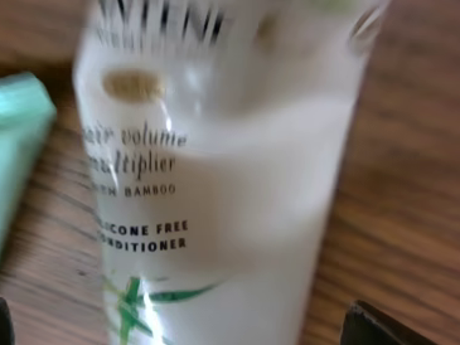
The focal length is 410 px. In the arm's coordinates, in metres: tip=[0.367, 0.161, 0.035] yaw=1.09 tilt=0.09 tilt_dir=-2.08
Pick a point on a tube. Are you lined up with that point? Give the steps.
Tube: at (203, 200)
Spot straight below the gripper: (181, 259)
Offset right in the picture ~ 0.006 m
Offset up in the picture ~ 0.018 m
Picture right, in the arm's axes = (cos(yaw), sin(yaw)) = (cos(1.09), sin(1.09)) = (0.462, 0.887)
Picture up, in the arm's axes = (-sin(yaw), cos(yaw)) = (-0.887, 0.462)
Move = offset right * picture right + offset up * picture up = 0.006 * (0.462, 0.887) + 0.018 * (-0.887, 0.462) = (-0.013, 0.014) m
New position = tip + move = (0.367, 0.161) + (-0.013, 0.014) = (0.354, 0.175) m
Distance to move = sqrt((-0.013)**2 + 0.014**2) = 0.019 m
Lined up (within 0.02 m)? 0.019 < 0.02, so yes
